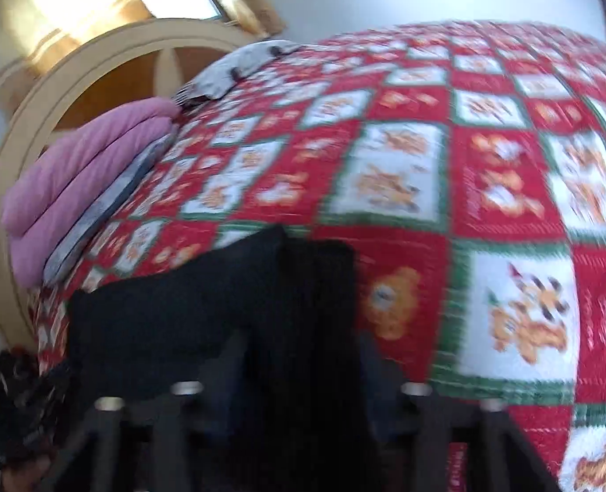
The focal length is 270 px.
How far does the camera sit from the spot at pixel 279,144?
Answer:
302 mm
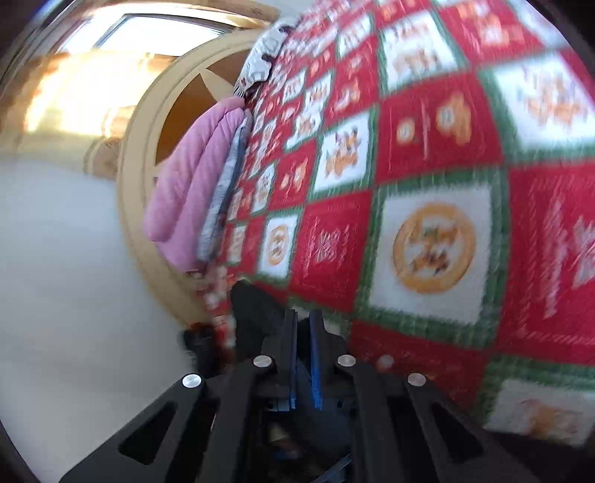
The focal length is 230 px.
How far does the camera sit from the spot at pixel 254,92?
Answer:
765 mm
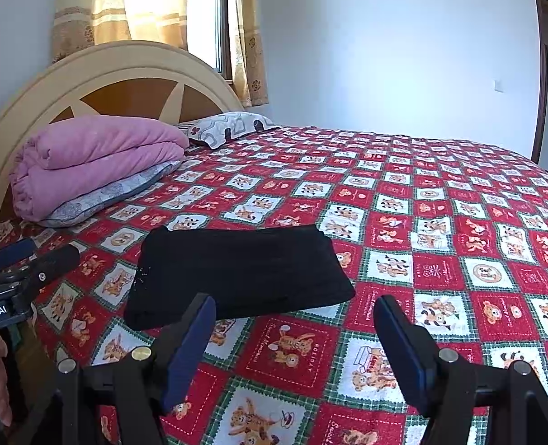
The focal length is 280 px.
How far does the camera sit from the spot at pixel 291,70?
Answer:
2193 mm
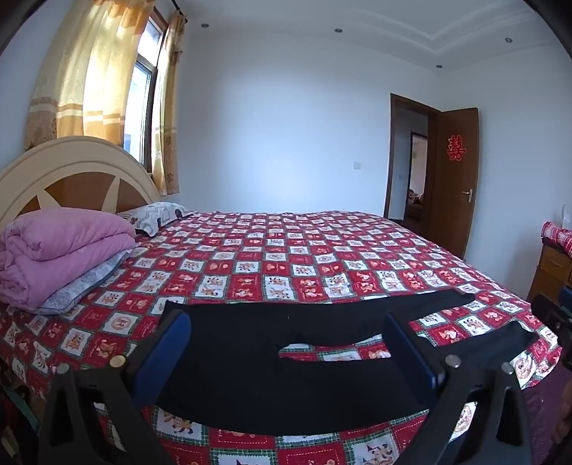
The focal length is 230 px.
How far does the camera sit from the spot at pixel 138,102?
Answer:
1406 mm
